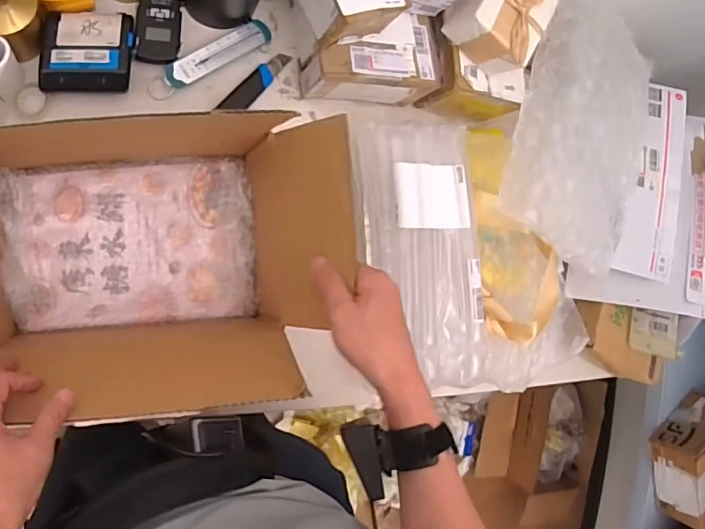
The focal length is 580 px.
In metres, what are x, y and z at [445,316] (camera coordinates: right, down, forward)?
(0.114, 0.060, 0.695)

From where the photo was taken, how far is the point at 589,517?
5.896 feet

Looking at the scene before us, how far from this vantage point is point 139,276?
63.7cm

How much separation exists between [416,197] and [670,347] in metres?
0.441

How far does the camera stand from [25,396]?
0.419 metres

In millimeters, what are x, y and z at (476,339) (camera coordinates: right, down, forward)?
(157, 87, 708)

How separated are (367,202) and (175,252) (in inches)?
9.24

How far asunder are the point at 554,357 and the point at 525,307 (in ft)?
0.332

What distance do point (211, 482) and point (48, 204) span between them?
37.3 cm

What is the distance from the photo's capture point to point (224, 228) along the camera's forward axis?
66.1cm

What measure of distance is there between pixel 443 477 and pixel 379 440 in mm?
64

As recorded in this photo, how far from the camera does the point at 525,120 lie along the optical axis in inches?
25.81

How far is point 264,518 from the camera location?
1.337 ft

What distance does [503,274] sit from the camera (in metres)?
0.780

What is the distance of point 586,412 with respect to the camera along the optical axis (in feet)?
5.478

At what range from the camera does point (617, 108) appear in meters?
0.716

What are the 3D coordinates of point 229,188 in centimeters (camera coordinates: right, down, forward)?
(-14.0, -9.0, 66.2)

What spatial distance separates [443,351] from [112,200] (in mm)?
431
